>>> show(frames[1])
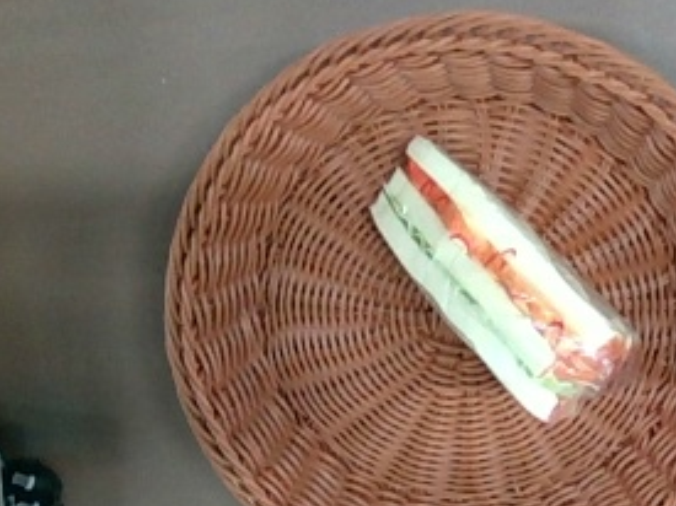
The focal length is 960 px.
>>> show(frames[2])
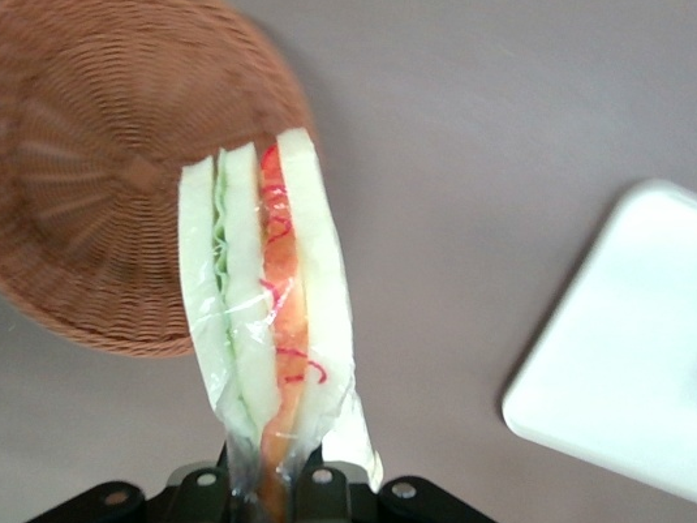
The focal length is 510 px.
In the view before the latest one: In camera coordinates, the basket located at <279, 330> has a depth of 52cm.
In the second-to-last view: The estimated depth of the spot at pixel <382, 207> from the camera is 47cm.
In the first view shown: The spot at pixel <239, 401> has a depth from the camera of 50cm.
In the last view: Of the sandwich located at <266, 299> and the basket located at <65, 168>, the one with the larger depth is the basket.
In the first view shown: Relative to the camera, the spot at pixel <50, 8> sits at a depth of 52cm.
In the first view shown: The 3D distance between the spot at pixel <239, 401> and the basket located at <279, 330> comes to 4cm.
